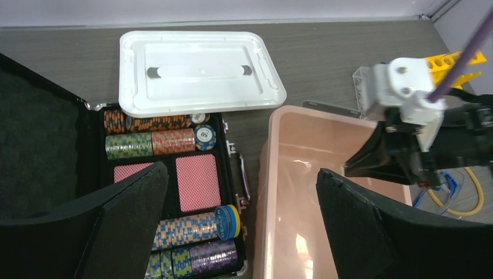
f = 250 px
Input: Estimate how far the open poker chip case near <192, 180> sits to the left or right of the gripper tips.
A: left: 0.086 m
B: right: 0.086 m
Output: A
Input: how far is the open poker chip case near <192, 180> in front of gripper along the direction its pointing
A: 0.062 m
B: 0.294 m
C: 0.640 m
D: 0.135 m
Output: D
